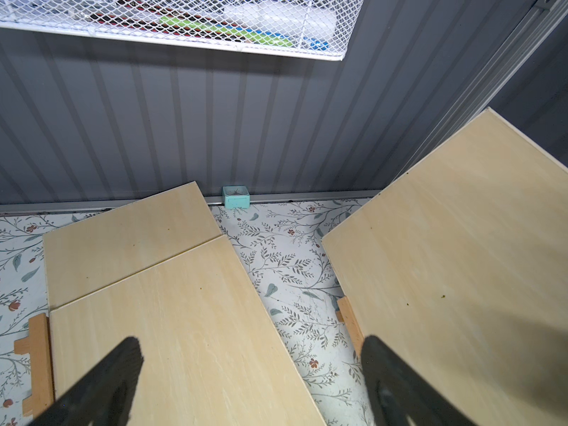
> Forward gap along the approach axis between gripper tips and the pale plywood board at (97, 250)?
11.3 inches
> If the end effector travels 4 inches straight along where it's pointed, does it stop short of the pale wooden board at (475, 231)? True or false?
True
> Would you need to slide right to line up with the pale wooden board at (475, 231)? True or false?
True
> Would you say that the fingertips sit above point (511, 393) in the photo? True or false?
True
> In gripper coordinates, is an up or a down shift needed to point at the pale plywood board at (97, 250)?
Down
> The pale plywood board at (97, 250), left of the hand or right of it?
Left
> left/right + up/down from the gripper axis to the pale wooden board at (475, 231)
Right: 11.0 inches and down: 2.6 inches
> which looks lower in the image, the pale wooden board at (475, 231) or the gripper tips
The gripper tips
